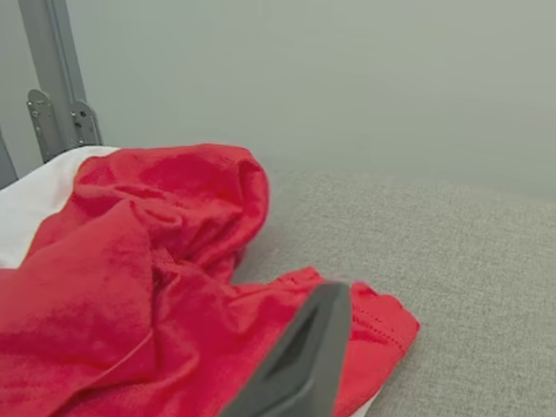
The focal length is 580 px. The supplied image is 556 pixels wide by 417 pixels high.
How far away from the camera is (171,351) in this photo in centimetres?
23.0

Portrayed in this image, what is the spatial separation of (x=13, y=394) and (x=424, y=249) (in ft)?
0.673

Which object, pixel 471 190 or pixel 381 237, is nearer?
pixel 381 237

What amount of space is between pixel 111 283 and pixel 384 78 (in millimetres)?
535

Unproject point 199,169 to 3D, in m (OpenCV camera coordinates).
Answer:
(-0.037, -0.018, 0.310)

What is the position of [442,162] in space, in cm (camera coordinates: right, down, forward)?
(20.3, -6.0, 70.7)

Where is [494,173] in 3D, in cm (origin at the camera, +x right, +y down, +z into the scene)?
(26.3, -4.8, 68.3)

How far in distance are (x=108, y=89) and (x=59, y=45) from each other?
7.6cm

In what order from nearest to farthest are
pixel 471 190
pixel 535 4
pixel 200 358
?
pixel 200 358 < pixel 471 190 < pixel 535 4

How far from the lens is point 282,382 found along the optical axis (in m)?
0.079

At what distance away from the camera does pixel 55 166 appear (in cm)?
31.9

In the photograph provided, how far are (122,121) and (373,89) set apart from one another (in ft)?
1.207

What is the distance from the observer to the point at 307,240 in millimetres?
340

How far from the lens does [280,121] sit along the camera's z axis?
0.781 meters

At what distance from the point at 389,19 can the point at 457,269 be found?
43.7 cm

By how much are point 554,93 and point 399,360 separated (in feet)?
1.651

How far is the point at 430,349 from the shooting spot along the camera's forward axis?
24.8 centimetres

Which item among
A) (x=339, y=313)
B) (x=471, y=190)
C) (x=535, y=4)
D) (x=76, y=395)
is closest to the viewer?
(x=339, y=313)

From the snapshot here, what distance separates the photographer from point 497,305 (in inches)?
10.65

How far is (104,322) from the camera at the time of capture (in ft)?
0.723

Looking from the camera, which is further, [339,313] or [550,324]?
[550,324]

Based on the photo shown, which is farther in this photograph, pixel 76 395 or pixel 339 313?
pixel 76 395

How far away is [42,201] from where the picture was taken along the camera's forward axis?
1.006ft
